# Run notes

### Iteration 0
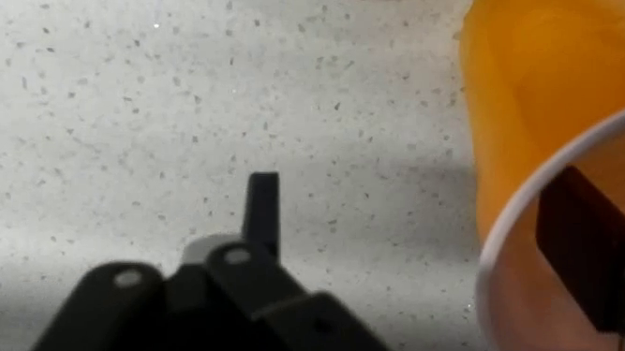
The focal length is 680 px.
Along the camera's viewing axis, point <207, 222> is 284 mm out.
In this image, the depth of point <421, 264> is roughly 296 mm.

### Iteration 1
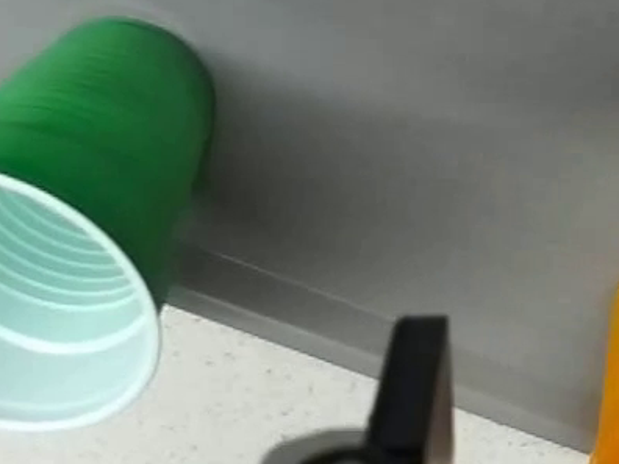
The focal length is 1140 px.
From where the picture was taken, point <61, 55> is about 380 mm away.
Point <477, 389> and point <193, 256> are 124 mm apart.
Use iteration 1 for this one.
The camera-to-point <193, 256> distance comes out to 458 mm.
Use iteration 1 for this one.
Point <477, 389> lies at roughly 460 mm from the camera.
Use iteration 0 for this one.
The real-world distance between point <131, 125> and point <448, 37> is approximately 121 mm.
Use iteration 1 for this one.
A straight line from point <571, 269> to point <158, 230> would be 171 mm long.
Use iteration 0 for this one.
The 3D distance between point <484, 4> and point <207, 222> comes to 140 mm.
